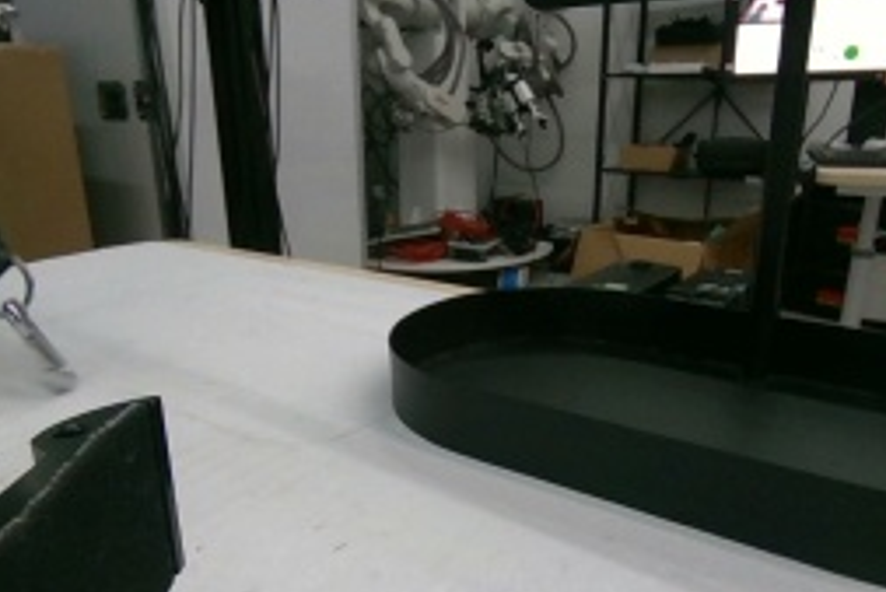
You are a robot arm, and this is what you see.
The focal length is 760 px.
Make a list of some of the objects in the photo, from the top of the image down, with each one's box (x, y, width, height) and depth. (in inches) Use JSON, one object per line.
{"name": "black metal shelf", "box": [592, 4, 178, 217], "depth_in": 139.8}
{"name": "cardboard box", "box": [651, 42, 70, 25], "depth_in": 129.3}
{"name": "cardboard box", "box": [620, 144, 63, 28], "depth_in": 119.5}
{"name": "cardboard box", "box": [571, 224, 136, 56], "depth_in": 106.5}
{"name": "white desk", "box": [371, 242, 182, 45], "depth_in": 121.5}

